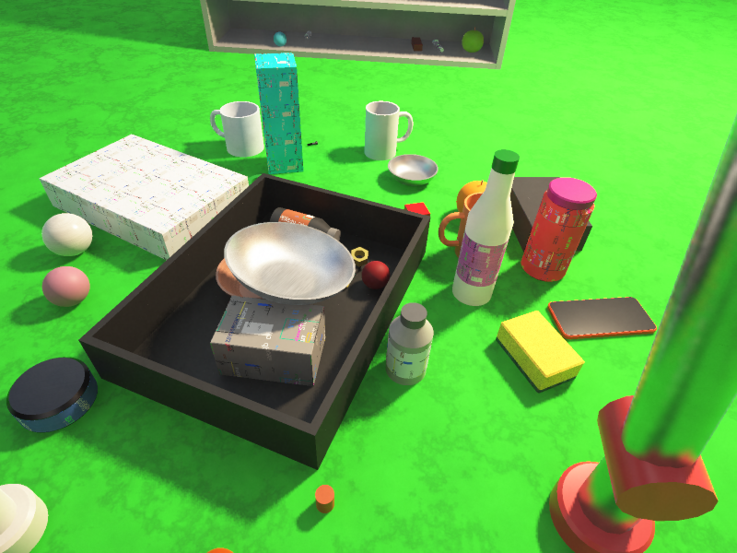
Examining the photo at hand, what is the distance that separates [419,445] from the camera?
0.543m

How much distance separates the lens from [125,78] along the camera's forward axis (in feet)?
4.202

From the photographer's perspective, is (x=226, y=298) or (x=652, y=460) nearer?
(x=652, y=460)

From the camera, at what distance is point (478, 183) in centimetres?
82.7

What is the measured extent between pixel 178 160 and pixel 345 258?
0.418m

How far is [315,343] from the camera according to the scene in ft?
1.868

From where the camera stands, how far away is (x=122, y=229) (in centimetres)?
76.9

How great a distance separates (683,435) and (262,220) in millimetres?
682

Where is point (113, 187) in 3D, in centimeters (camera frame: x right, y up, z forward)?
(-42.8, 14.9, 79.9)

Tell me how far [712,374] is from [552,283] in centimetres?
47.5

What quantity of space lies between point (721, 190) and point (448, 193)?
2.325 ft

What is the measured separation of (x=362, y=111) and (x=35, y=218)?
734 millimetres

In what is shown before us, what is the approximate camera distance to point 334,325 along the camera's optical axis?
66.6 cm

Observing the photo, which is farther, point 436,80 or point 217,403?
point 436,80

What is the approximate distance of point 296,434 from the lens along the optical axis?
48.1cm

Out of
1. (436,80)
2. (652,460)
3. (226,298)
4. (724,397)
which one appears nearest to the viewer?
(724,397)

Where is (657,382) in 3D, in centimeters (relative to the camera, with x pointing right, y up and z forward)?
(19.3, -7.1, 31.9)

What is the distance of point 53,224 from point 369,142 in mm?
586

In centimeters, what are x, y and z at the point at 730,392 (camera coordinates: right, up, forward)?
(22.4, -7.2, 29.5)

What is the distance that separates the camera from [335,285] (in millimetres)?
642

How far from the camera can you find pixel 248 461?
0.523m

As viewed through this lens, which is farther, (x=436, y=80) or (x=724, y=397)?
(x=436, y=80)

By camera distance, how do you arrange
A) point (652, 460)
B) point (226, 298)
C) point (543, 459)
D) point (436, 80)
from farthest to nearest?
1. point (436, 80)
2. point (226, 298)
3. point (543, 459)
4. point (652, 460)
